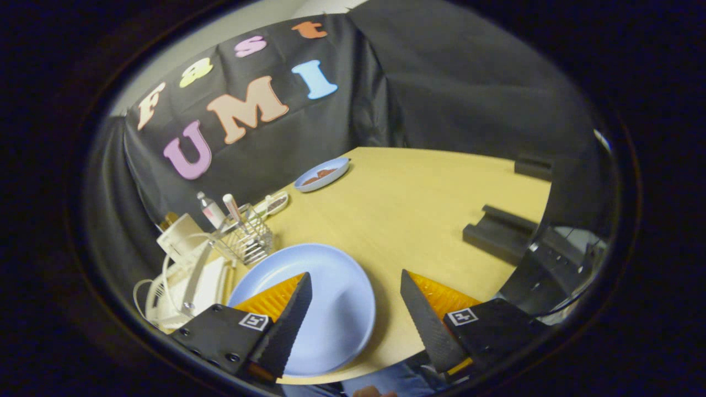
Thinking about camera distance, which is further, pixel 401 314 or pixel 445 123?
pixel 445 123

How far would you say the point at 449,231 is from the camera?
220 mm

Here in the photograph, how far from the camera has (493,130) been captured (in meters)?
0.531

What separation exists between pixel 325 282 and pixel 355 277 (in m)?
0.044

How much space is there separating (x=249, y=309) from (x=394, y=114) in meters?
1.103

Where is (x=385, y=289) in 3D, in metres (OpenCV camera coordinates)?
(0.030, 0.104, 0.175)

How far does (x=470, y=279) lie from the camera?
0.475 feet

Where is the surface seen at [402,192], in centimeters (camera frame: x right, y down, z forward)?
(9.2, -3.1, 36.6)

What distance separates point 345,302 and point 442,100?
94.1 centimetres

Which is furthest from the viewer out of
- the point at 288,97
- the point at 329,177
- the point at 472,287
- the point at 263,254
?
the point at 288,97

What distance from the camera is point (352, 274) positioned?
202 mm

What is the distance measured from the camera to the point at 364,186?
1.524 ft

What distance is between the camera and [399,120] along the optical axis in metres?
0.930

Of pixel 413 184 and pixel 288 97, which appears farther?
pixel 288 97

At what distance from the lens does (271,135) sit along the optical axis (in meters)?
0.769

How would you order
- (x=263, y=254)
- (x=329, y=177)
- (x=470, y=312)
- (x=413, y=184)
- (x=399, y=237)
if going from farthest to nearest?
1. (x=329, y=177)
2. (x=413, y=184)
3. (x=263, y=254)
4. (x=399, y=237)
5. (x=470, y=312)

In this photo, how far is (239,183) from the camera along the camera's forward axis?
0.800m

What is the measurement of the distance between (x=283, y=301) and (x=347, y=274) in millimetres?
118

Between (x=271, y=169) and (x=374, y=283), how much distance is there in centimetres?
86.3

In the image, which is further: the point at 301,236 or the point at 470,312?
the point at 301,236

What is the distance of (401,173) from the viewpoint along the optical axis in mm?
456

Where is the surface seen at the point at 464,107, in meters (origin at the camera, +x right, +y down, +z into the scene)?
(0.473, -0.500, 0.585)

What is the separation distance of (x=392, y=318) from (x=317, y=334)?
0.081 meters
